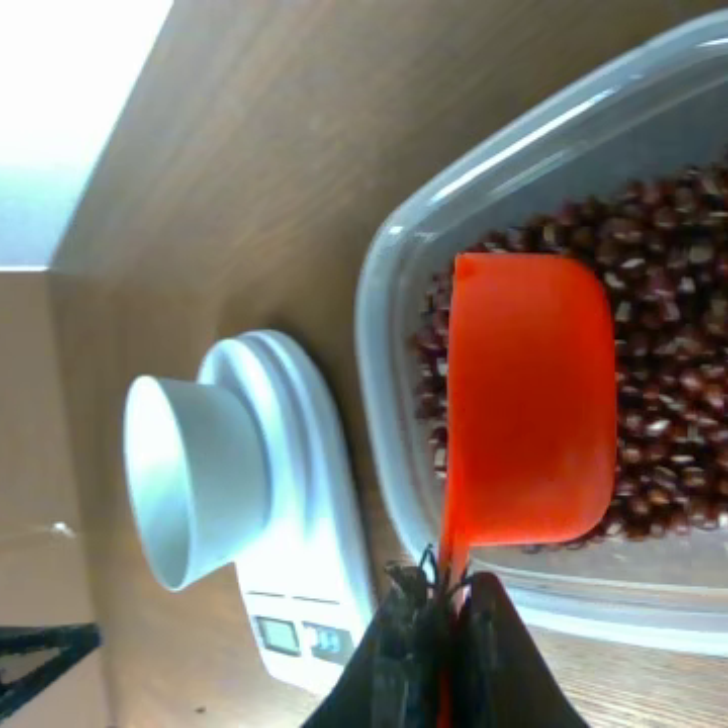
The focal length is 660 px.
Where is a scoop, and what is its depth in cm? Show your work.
Pixel: (530, 326)
Edge pixels: (527, 543), (537, 256)
Apparent size = sqrt((537 - 527)^2 + (543 - 256)^2) = 287 px
Real size: about 5.5 cm
Depth = focal length * real size / apparent size = 660 * 5.5 / 287 = 12.6 cm
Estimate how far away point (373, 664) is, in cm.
6.5
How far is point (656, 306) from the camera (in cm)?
16.1
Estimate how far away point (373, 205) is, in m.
0.331
